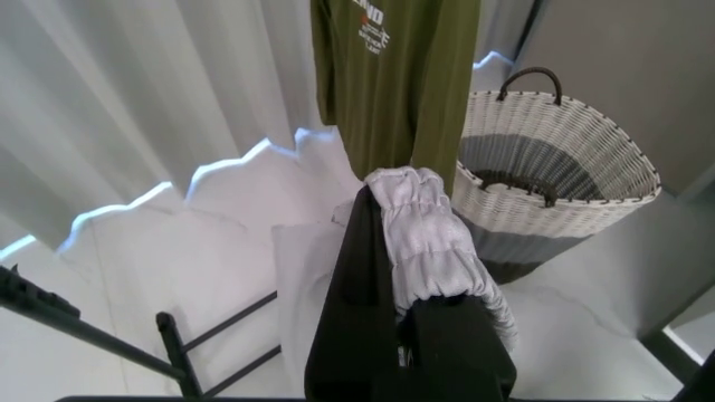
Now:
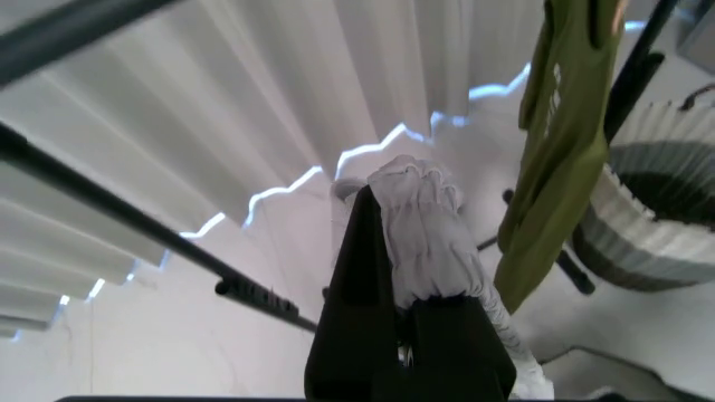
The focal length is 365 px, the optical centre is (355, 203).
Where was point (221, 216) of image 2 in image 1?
[30, 238]
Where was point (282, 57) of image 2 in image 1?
[103, 31]
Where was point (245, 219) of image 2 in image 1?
[63, 241]
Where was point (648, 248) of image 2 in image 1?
[485, 224]
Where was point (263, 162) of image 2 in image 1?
[89, 168]
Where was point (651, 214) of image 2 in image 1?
[480, 181]
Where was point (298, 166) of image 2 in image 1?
[144, 181]
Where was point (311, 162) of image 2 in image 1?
[159, 177]
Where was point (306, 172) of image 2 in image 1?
[153, 188]
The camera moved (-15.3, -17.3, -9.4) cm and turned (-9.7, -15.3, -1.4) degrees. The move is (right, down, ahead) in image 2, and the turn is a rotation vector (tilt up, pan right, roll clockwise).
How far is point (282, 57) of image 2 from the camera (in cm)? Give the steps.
Same point in image 1: (103, 31)
Lens distortion: small
Without the rotation = (103, 31) rotated by (9.7, 15.3, 1.4) degrees = (216, -26)
Parallax in y = -26 − 57 = -83 px
Pixels from centre = -26 − 203 = -229 px
Depth = (focal length × move down − pixels from centre × move ahead) ÷ parallax = (365 × (-17.3) − (-229) × (-9.4)) ÷ (-83) = (-6314.5 − 2152.6) ÷ (-83) = -8467.1 ÷ (-83) = 102.0 cm
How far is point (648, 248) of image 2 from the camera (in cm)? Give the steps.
Same point in image 1: (485, 224)
Lens distortion: small
Without the rotation = (485, 224) rotated by (9.7, 15.3, 1.4) degrees = (611, 165)
Parallax in y = 165 − 248 = -83 px
Pixels from centre = 165 − 203 = -38 px
Depth = (focal length × move down − pixels from centre × move ahead) ÷ parallax = (365 × (-17.3) − (-38) × (-9.4)) ÷ (-83) = (-6314.5 − 357.2) ÷ (-83) = -6671.7 ÷ (-83) = 80.4 cm
